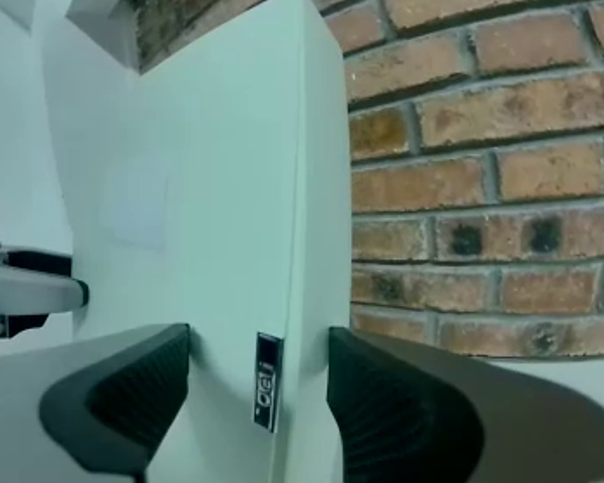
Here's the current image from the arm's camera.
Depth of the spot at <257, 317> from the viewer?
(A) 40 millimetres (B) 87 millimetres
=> (B)
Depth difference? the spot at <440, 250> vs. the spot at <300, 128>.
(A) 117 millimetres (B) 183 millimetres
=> (B)
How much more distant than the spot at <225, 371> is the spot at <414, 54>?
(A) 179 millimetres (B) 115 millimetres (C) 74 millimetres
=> (B)
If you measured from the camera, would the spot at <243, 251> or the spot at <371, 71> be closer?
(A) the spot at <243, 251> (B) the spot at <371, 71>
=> (A)
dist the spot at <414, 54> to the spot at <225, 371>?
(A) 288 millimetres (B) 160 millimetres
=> (A)
